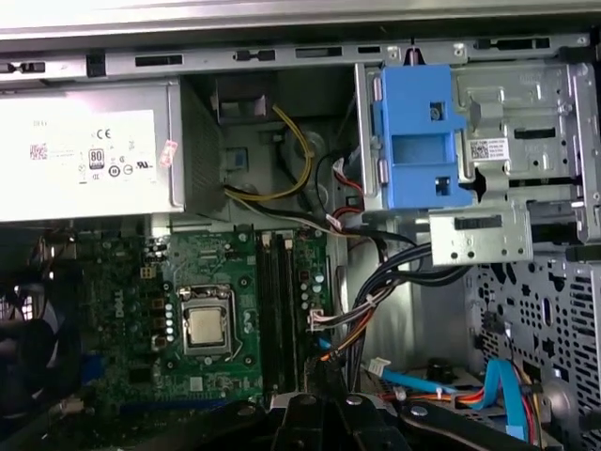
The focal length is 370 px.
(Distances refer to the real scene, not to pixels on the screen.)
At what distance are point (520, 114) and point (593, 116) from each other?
4.0cm

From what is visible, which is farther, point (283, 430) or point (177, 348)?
point (177, 348)

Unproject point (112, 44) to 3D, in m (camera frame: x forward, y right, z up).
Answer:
(0.206, -0.106, 0.104)

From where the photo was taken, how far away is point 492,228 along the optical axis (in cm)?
21.7

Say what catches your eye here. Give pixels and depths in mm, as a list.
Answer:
- grey power supply box [90, 160]: 218 mm
- blue latch [417, 142]: 214 mm
- motherboard [207, 318]: 351 mm

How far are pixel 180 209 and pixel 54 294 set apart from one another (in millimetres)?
150

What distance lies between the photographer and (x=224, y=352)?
35.1 centimetres

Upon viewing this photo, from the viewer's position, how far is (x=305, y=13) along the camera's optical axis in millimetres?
207

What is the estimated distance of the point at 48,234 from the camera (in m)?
0.299

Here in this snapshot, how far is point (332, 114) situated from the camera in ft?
1.162

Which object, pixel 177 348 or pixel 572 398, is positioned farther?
pixel 177 348

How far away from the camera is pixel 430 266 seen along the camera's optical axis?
282 mm

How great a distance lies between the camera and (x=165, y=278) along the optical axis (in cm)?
35.6

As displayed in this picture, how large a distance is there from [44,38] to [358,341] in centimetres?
29.3

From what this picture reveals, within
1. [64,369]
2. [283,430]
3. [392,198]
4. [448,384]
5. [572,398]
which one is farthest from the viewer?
[448,384]

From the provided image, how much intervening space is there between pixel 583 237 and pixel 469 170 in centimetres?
7.7

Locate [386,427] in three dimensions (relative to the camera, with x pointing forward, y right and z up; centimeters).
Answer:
(9.7, 2.2, -5.2)

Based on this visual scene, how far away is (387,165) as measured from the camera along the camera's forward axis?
0.212 m
